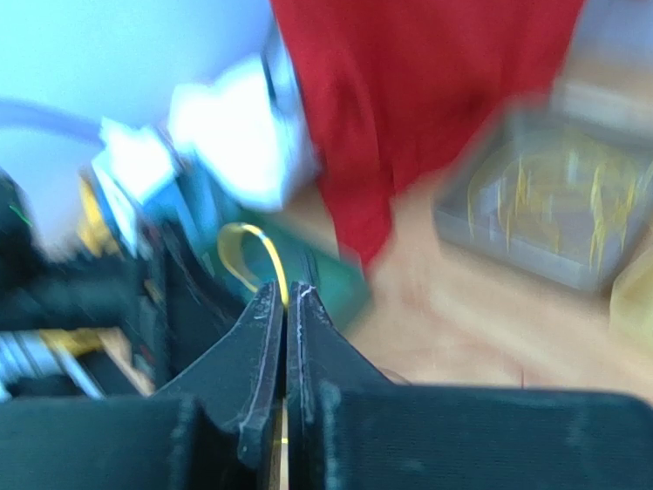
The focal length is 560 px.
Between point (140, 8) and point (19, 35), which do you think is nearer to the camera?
point (19, 35)

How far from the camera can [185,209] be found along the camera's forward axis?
71.6 centimetres

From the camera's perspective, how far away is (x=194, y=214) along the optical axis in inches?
29.15

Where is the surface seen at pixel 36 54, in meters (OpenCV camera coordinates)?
(-0.365, -0.240, 0.673)

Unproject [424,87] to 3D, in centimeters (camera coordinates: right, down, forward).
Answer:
(10.4, -16.9, 60.6)

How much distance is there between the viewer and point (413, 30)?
21.57 inches

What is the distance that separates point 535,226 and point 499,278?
0.257 feet

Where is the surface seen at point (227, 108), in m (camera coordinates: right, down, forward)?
(-0.142, -0.196, 0.795)

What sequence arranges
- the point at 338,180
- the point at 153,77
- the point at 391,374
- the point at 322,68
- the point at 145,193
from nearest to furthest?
the point at 145,193, the point at 322,68, the point at 391,374, the point at 338,180, the point at 153,77

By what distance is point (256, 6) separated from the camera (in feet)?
2.85

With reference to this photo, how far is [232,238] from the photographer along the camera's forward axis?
711 mm

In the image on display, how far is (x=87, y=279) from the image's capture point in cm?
35.6

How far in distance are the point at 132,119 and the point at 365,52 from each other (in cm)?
41.3

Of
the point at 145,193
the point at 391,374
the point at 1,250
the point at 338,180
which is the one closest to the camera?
the point at 1,250

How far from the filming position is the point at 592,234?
0.61 metres

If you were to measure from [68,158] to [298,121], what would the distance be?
1.290 ft

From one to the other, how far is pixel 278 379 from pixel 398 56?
524 mm

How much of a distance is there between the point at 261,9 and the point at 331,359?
0.89m

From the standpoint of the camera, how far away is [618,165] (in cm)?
63.5

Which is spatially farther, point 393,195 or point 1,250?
point 393,195

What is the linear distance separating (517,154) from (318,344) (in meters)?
0.66

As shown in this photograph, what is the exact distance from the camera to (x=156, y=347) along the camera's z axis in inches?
13.41
